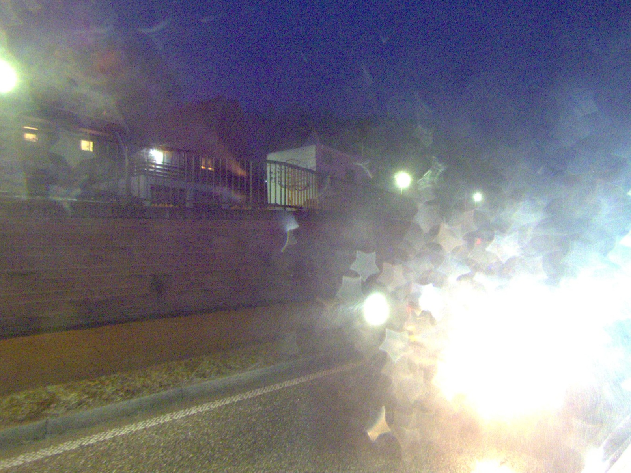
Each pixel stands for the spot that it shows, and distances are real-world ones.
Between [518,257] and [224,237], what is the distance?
480 cm

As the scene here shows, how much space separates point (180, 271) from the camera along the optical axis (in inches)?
262

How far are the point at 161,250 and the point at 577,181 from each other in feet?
87.2

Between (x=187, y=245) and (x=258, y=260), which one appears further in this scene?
(x=258, y=260)

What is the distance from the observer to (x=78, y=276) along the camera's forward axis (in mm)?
5740

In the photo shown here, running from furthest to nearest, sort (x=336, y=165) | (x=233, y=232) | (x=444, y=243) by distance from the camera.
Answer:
(x=336, y=165) → (x=233, y=232) → (x=444, y=243)

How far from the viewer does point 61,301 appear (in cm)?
559

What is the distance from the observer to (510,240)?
528cm

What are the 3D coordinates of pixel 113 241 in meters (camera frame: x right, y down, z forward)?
(-3.12, 0.07, 6.05)

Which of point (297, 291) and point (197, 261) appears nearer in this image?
point (197, 261)

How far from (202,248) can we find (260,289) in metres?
1.41

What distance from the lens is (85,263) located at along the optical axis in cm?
582

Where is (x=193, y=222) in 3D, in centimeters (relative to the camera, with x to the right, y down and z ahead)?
(-214, -23, 683)

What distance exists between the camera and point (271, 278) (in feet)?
25.7

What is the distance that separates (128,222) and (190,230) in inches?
39.5

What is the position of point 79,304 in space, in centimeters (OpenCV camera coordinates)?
(-342, 95, 570)

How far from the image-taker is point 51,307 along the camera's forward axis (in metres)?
5.52

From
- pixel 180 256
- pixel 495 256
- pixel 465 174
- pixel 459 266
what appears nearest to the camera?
pixel 459 266

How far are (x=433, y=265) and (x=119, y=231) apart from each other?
4.70 metres

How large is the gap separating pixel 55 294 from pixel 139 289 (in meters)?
1.13

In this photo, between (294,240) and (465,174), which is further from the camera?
(465,174)

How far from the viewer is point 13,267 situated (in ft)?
17.3

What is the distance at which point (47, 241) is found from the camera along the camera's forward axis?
217 inches
